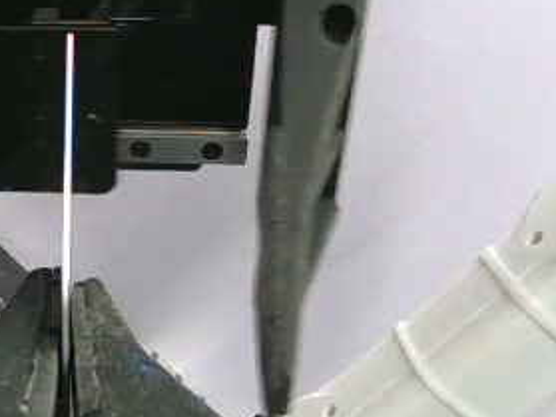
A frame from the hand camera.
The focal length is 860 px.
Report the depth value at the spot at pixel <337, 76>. 18.9 cm
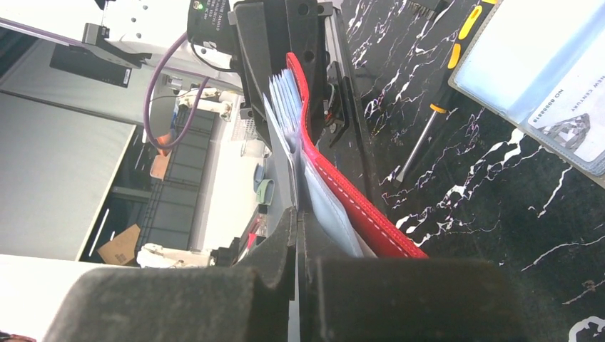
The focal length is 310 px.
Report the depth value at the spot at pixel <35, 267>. 207.8 cm
